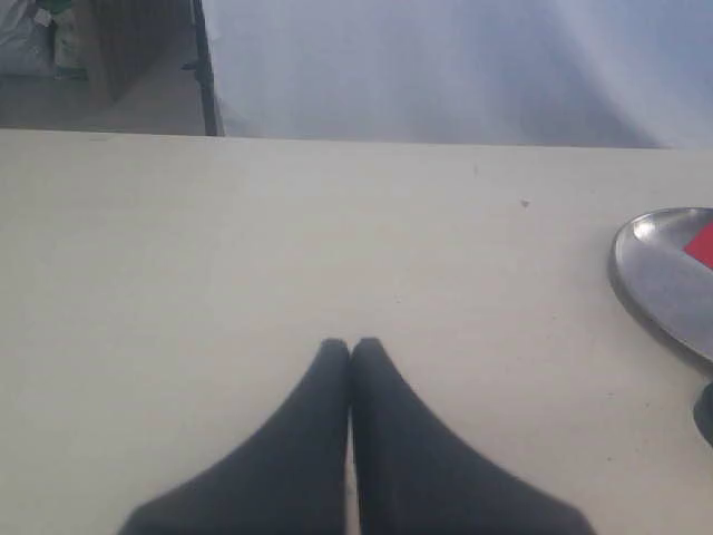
The depth of point [381, 188] is 590 mm.
The camera is separated from point [120, 283] by 431 mm.
As the crow flies, point [386, 254] to point [381, 188] is 126 mm.
From point [87, 459] to point [54, 333] it is 115 mm.
Looking through the camera, point [54, 333] is about 381 mm away.
